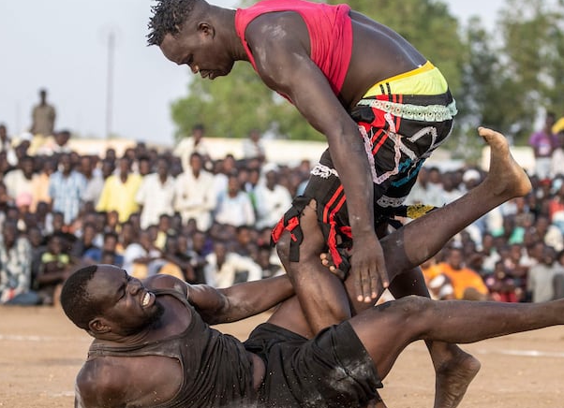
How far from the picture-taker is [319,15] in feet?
16.0

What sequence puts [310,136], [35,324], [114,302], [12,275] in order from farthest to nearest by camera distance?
1. [310,136]
2. [12,275]
3. [35,324]
4. [114,302]

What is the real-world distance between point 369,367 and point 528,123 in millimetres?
43107

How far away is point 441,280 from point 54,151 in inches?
257

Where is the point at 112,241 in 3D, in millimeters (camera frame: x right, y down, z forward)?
(-2161, 485, 13856)

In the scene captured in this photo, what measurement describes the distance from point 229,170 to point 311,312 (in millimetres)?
10306

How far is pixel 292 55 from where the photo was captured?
4602mm

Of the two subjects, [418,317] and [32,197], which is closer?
[418,317]

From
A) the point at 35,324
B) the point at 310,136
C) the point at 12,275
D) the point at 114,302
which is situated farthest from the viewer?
the point at 310,136

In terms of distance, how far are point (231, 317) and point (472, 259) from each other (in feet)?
29.1

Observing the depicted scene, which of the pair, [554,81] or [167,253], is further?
[554,81]

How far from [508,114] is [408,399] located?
40960 millimetres

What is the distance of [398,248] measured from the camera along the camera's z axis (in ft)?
16.7

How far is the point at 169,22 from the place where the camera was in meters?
4.93

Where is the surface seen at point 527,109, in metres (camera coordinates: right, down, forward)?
(10.49, -4.05, 45.76)

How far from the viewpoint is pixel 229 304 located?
5.33 meters

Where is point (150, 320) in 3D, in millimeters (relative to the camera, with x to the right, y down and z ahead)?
(-565, 501, 4653)

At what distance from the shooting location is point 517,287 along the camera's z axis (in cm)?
1377

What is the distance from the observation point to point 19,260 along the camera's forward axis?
13902 millimetres

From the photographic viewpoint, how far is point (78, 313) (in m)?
4.58

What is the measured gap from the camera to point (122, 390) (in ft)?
14.9

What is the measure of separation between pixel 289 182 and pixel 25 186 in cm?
366
